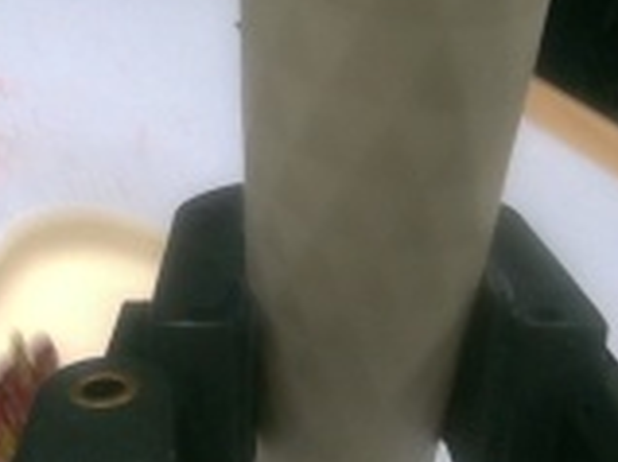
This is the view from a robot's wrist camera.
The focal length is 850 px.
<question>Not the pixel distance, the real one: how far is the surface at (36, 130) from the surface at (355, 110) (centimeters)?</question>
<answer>Roughly 37.0 cm</answer>
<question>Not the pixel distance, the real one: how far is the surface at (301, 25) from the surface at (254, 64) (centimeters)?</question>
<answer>Roughly 0.8 cm</answer>
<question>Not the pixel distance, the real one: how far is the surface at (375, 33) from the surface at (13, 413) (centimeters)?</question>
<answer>Roughly 23.7 cm</answer>
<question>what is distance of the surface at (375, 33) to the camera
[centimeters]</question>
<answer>Roughly 6.3 cm</answer>
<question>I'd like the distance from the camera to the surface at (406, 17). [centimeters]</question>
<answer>Roughly 6.2 cm</answer>
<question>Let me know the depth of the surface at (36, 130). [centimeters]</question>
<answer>Roughly 40.9 cm</answer>
